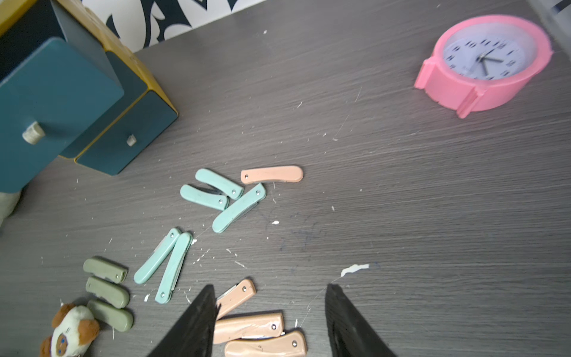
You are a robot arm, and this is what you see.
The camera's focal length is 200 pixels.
**Does the TCP fall short of the drawer near column 151, row 115 after 21 cm along its heading?**
Yes

**Tell me the sideways offset of the drawer near column 151, row 115 relative to the end effector. Use cm. Tell me briefly.**
Looks like 24 cm left.

**vertical distance from gripper axis to the drawer near column 151, row 115 (end-effector frame), in cm? Tell me briefly.**
Should be 2 cm up.

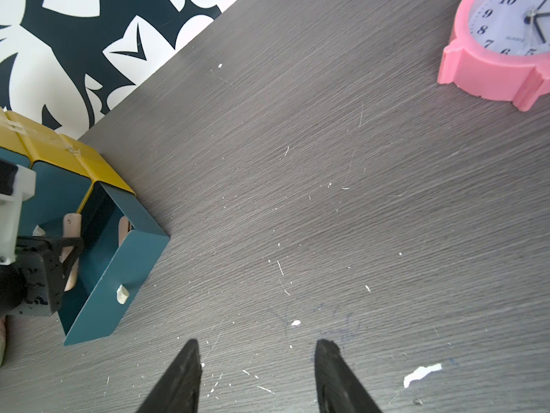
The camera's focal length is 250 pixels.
**Does the TCP fall short of the pink clock after 39 cm along its heading?**
No

**Tell me the sideways offset of the pink clock relative to the end effector. Use cm. Tell me briefly.**
Looks like 20 cm right.

**vertical distance from gripper axis to the pink clock (end-effector frame), in cm? Tell me briefly.**
Should be 11 cm up.

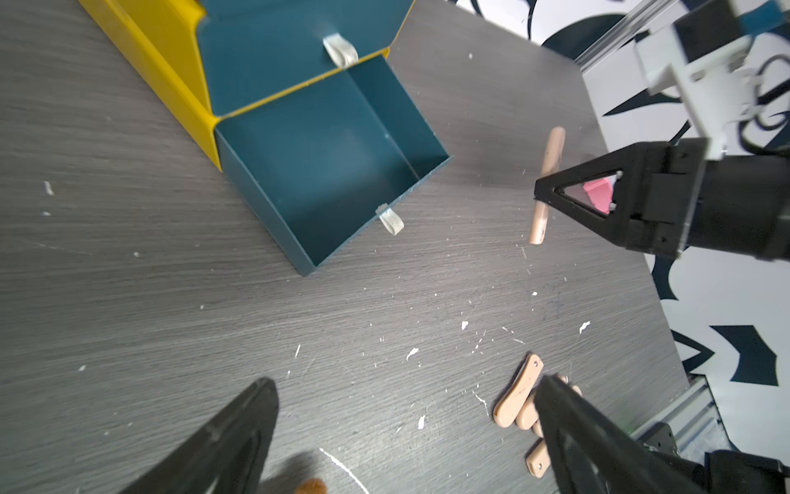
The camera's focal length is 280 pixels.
**Does the TCP fall short of the drawer near column 327, row 153 after 10 cm along its heading?**
Yes

**Tell me the sideways offset of the drawer near column 327, row 153 relative to the end effector. Use cm. Tell me briefly.**
Looks like 8 cm left.

**vertical distance from gripper axis to the drawer near column 327, row 153 (end-effector frame), in cm? Tell me briefly.**
Should be 3 cm up.

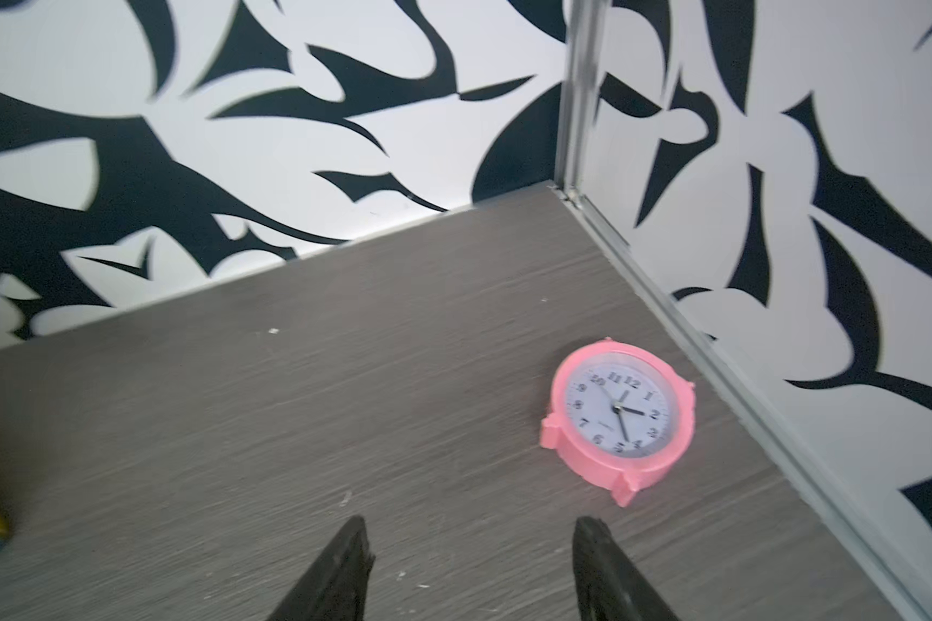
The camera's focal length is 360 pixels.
**Does the TCP fall short of the pink clock after 20 cm along its heading?**
No

**Tell me the sideways offset of the pink clock relative to the end effector. Use cm. Tell me briefly.**
Looks like 10 cm right.

